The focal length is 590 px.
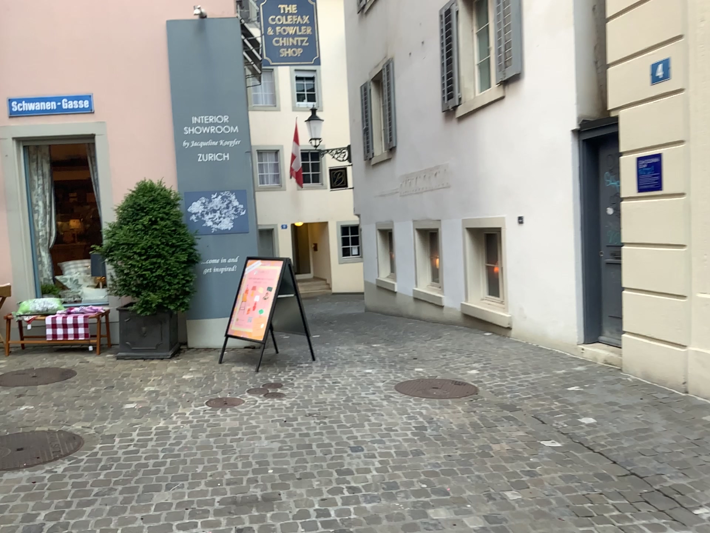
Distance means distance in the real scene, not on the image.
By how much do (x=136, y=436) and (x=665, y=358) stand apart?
3.93 m

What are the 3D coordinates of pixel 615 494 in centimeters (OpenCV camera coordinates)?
(133, 114, 296)

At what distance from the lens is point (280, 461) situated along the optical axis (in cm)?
335

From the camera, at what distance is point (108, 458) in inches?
134

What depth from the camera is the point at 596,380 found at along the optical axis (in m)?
4.95

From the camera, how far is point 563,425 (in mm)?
3930

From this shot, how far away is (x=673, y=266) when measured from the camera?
4.52 m

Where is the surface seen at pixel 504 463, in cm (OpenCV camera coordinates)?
(87, 110, 332)

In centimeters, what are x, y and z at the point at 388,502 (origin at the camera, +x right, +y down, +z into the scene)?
(19, 114, 286)

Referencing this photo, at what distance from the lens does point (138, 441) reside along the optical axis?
3.67 metres

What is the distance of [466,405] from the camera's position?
442cm

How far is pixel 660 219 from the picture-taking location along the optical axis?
476 centimetres

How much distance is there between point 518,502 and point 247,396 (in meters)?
2.40

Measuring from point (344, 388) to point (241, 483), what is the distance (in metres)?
1.90

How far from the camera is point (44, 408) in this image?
4414 mm
